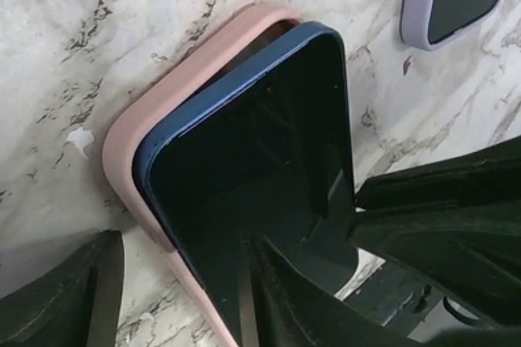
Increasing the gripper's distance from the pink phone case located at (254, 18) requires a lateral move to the left.
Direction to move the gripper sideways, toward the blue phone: right.
